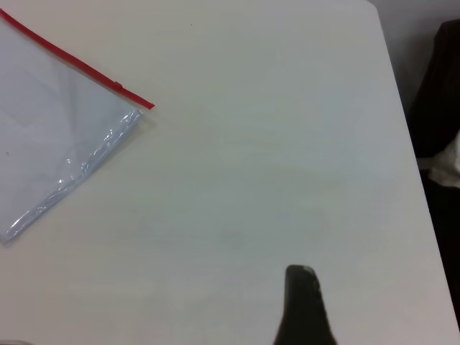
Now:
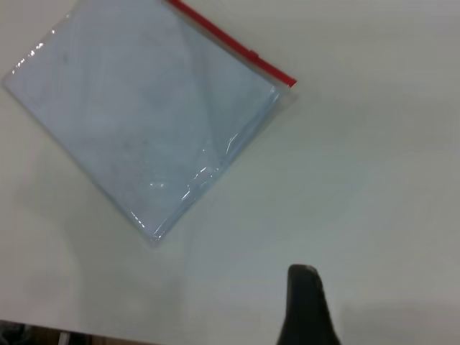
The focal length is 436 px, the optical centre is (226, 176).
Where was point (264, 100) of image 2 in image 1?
[125, 121]
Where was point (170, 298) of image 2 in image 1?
[19, 295]
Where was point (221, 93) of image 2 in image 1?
[86, 114]
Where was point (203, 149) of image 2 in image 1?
[66, 159]
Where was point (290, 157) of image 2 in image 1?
[147, 166]
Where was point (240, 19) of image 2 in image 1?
[107, 60]
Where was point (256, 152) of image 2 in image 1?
[116, 161]
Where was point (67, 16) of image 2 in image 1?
out of view
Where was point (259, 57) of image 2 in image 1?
[123, 87]
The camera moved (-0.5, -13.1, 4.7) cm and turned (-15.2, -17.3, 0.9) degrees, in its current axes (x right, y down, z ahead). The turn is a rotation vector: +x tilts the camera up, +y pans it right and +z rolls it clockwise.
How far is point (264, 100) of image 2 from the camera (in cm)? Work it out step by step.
Match in image 1: (125, 121)
Lens distortion: small
With the camera's turn undone = (125, 121) rotated by (15.2, 17.3, -0.9) degrees = (255, -1)
Shift in y = -1 - 100 = -101 px
Pixels from centre = -1 - 176 = -177 px
Depth = (focal length * move down - pixels from centre * move ahead) / shift = (436 * (-13.1) - (-177) * 4.7) / (-101) = (-5711.6 - (-831.9)) / (-101) = -4879.7 / (-101) = 48.3 cm
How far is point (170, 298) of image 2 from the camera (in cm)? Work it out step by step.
Match in image 1: (19, 295)
Lens distortion: small
With the camera's turn undone = (19, 295) rotated by (15.2, 17.3, -0.9) degrees = (169, 173)
Shift in y = 173 - 298 = -125 px
Pixels from centre = 173 - 176 = -3 px
Depth = (focal length * move down - pixels from centre * move ahead) / shift = (436 * (-13.1) - (-3) * 4.7) / (-125) = (-5711.6 - (-14.1)) / (-125) = -5697.5 / (-125) = 45.6 cm
